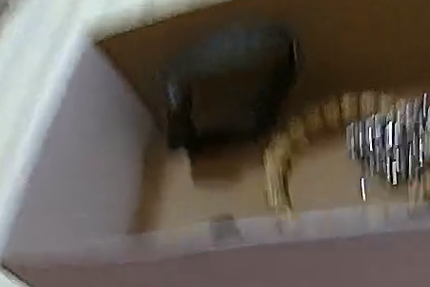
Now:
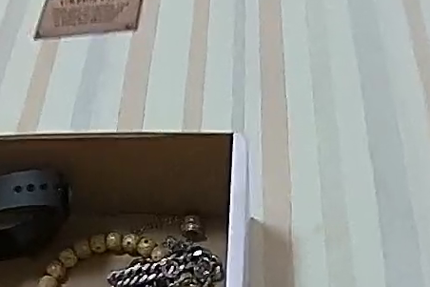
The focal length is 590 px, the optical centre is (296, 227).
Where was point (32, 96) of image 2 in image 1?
hidden
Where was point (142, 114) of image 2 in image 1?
hidden
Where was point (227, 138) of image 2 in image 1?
out of view
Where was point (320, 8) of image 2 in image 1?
out of view
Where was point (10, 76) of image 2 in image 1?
hidden
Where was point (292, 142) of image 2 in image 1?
out of view
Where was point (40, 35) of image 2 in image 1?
out of view
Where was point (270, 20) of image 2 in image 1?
out of view
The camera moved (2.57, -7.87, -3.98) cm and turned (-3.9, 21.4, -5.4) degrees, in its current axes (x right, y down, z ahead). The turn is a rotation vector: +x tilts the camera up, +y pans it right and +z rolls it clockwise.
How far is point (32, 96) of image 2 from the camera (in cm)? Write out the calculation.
Match in image 1: hidden, so can't triangulate
Depth by eye ~ 33.4 cm
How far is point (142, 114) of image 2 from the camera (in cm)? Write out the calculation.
Match in image 1: hidden, so can't triangulate
Depth by eye ~ 32.9 cm
